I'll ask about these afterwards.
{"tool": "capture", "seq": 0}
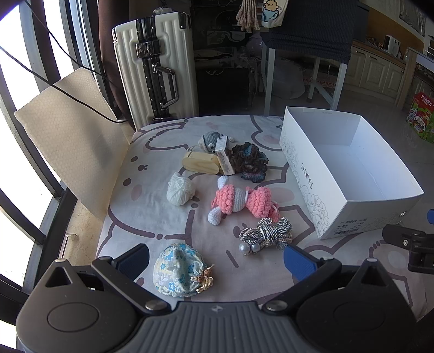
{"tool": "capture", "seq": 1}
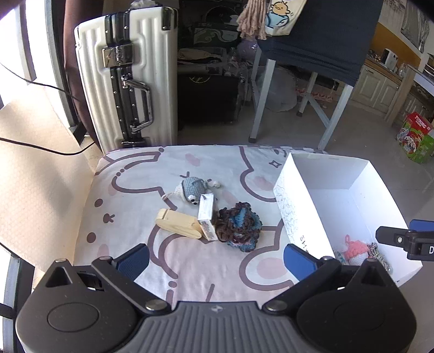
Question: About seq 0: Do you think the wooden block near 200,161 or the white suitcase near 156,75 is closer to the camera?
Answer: The wooden block sits closer.

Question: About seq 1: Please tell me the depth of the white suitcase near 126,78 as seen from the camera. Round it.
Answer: Roughly 40 centimeters from the viewpoint.

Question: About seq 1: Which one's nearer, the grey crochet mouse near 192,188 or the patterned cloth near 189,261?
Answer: The patterned cloth is closest.

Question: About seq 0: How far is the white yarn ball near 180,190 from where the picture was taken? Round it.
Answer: About 39 centimeters.

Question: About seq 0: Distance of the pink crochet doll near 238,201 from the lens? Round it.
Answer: Estimated at 37 centimeters.

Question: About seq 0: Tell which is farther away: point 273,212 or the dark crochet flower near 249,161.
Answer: My answer is the dark crochet flower near 249,161.

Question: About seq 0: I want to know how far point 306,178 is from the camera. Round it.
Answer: It's about 39 centimeters away.

